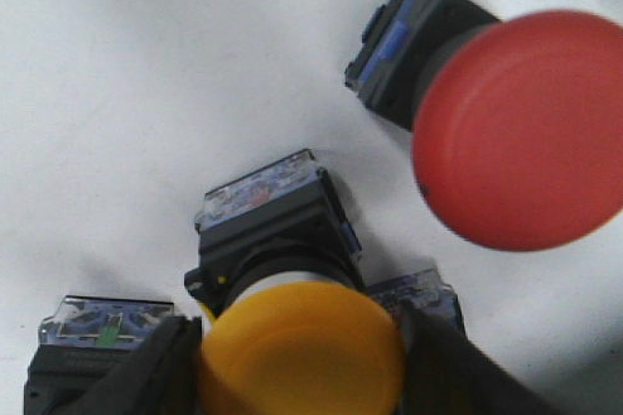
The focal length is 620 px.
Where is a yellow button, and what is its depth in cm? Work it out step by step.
Location: (302, 362)
Edge pixels: (198, 390), (403, 355)
Size in pixels = √((403 − 198)² + (390 − 355)²) = 208 px
Real size ≈ 3.8 cm
Depth = focal length × real size / size in pixels = 620 × 3.8 / 208 = 11.3 cm
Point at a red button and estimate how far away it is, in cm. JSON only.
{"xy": [540, 122], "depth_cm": 9.2}
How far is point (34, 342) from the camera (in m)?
0.194
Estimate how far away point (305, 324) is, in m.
0.106
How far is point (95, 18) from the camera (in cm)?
15.5
